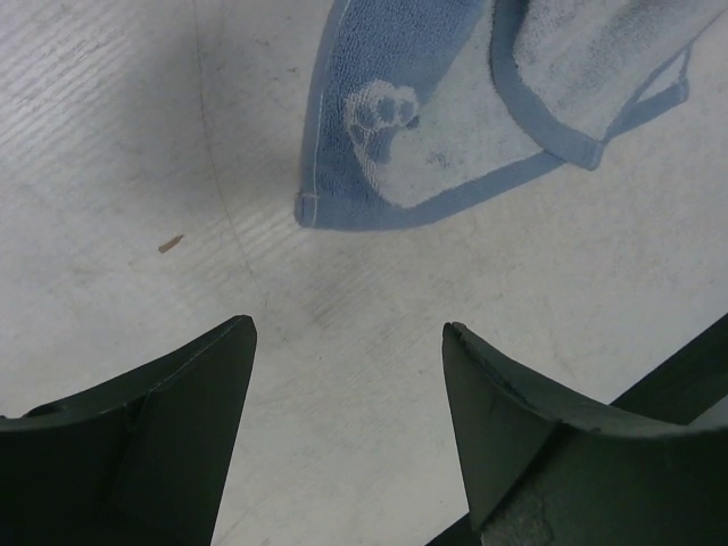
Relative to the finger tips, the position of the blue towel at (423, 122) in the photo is higher.
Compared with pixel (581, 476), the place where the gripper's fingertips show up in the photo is higher.
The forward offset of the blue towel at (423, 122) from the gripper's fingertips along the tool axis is 11.1 centimeters.
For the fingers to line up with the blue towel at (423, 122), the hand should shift 3.3 centimeters right.
